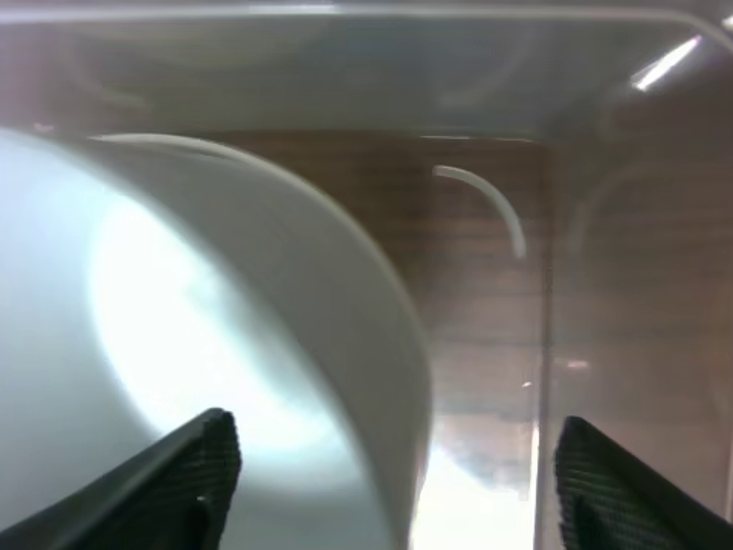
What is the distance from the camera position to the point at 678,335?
0.509 feet

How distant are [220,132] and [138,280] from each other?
0.172ft

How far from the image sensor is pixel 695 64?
0.144 m

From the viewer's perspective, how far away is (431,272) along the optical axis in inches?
6.23

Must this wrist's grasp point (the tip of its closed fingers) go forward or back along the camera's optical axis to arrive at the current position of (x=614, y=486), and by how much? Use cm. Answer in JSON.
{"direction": "back", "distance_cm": 2.5}

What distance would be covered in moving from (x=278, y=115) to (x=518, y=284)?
0.093 meters

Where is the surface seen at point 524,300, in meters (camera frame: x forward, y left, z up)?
(0.158, -0.051, -0.008)

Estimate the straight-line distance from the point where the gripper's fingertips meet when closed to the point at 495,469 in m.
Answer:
0.087

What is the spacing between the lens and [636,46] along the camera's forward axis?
14.5cm

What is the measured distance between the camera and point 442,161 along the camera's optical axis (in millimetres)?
153

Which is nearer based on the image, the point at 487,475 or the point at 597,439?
the point at 597,439

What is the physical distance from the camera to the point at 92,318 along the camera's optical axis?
15.7cm

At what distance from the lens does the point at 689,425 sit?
0.521 feet

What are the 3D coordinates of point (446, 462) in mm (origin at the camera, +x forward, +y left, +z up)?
(167, -27, -63)

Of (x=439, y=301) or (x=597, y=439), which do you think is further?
(x=439, y=301)

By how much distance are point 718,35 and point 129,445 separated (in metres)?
0.224

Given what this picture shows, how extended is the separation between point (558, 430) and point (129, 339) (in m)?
0.142

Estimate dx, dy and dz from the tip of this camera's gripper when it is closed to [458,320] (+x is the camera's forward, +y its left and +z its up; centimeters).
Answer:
(6.5, -2.6, 2.0)

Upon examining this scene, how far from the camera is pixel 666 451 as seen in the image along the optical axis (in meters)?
0.161

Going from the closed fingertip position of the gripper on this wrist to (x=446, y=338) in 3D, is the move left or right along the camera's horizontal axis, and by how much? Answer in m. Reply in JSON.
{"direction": "right", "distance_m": 0.022}

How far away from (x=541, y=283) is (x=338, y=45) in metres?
0.098

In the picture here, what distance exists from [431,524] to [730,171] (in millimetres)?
151

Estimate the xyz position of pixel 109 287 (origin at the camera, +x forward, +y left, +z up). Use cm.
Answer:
(15.5, 7.9, -0.4)

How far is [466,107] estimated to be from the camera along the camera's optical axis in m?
0.151
